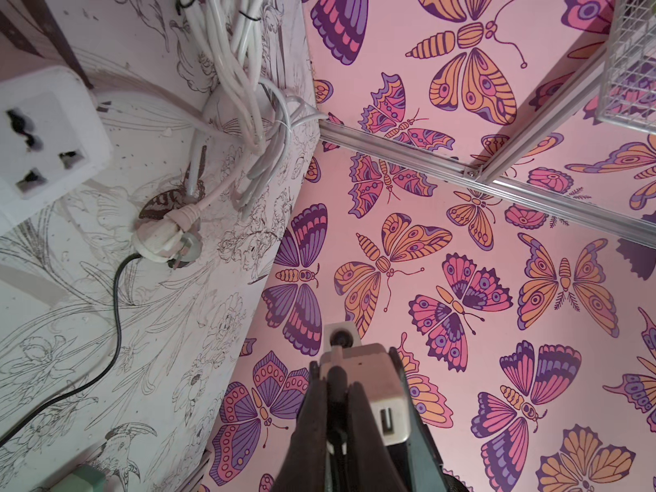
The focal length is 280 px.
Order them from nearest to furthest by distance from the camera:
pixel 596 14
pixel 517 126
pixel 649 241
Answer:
pixel 596 14 → pixel 517 126 → pixel 649 241

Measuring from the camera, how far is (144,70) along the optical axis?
0.632ft

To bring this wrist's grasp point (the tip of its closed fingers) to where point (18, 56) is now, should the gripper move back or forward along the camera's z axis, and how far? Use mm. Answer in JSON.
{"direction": "forward", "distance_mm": 23}

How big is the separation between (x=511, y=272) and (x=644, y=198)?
0.910ft

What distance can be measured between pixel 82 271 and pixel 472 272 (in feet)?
2.182

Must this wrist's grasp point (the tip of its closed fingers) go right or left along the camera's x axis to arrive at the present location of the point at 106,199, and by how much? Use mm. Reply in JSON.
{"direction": "left", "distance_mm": 157}

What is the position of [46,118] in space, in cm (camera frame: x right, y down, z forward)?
(-12.3, -5.2, 12.5)

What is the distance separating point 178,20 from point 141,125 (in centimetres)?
7.9

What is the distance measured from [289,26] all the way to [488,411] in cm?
75.1

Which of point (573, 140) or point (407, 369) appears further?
point (407, 369)

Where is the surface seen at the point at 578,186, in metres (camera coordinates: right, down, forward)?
(0.541, -0.120, 0.570)

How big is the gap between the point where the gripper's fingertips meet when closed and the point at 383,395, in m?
0.044

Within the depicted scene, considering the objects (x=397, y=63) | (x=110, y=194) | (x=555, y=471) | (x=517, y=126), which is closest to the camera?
(x=110, y=194)

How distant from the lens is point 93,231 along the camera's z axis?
196 millimetres

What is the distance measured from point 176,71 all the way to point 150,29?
0.103ft

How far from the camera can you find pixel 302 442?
0.225 ft

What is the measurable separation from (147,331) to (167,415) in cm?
16.2

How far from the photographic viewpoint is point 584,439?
55.6cm

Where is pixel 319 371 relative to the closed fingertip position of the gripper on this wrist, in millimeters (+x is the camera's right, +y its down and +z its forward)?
(-9, 17, 62)

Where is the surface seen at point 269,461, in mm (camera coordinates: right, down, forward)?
(-120, 424, 592)

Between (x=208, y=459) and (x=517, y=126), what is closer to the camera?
(x=517, y=126)

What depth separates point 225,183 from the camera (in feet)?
0.948

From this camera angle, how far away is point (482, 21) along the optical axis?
352mm

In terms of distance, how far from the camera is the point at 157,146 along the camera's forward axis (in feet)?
0.736

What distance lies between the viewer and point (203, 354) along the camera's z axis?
1.385 ft

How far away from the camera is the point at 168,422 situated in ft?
1.260

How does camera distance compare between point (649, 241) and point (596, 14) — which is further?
point (649, 241)
